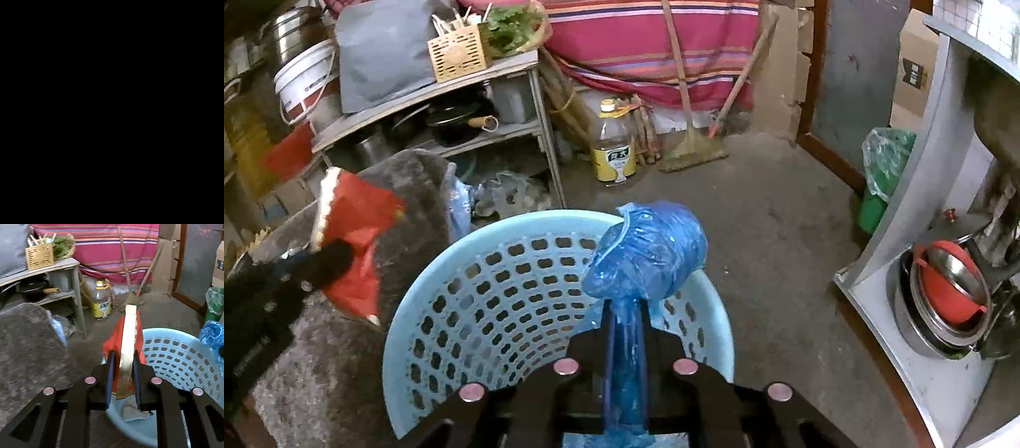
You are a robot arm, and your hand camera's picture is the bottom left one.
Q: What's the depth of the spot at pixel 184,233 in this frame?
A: It's 98.6 cm away.
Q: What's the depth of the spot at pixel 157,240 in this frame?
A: It's 118.5 cm away.
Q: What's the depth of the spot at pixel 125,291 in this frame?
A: It's 138.3 cm away.
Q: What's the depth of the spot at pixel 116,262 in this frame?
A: It's 115.0 cm away.
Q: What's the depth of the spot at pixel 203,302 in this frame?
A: It's 119.0 cm away.
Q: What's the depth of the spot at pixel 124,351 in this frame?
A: It's 11.4 cm away.
